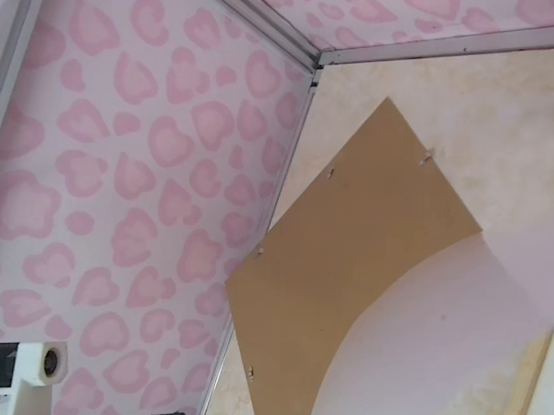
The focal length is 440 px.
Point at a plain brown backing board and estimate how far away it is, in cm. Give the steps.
Pixel: (379, 212)
Opposite edges: (247, 379), (433, 161)
Size in the image = √((433 - 247)² + (379 - 161)²) = 287 px
True size ≈ 40.1 cm
Distance from the camera = focal length × true size / size in the image = 440 × 40.1 / 287 = 61.5 cm
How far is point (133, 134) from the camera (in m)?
0.636
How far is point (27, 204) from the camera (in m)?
0.574
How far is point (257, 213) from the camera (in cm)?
80.5
